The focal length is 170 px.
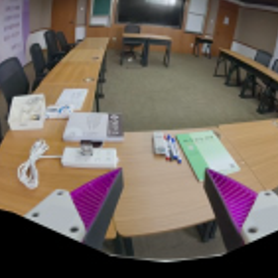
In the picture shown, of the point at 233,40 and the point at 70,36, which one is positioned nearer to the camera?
the point at 70,36

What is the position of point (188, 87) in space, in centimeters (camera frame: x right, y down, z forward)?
(94.8, -98.2, 314.0)

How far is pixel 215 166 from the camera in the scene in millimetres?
673

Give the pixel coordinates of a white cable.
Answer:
(32,160)

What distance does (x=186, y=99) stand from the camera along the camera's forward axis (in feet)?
9.040

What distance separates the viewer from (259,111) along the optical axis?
8.493 ft

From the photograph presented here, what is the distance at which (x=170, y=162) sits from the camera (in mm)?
701

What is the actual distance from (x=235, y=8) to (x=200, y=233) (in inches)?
292.29

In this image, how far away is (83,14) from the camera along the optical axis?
4331 mm

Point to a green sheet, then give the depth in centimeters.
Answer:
(205, 154), 72.8 centimeters

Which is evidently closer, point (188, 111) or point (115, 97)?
point (188, 111)

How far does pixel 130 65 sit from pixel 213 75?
2.147 metres

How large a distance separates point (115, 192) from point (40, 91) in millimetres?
1237

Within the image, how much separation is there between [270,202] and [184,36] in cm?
639.3

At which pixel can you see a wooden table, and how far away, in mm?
[152, 192], 591 mm

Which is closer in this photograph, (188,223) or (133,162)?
(188,223)

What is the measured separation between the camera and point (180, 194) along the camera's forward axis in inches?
23.07

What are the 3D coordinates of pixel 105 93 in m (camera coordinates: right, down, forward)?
(-0.562, -0.717, 2.722)

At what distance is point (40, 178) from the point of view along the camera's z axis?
57.4cm

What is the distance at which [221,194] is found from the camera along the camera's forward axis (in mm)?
104

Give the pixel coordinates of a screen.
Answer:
(150, 4)
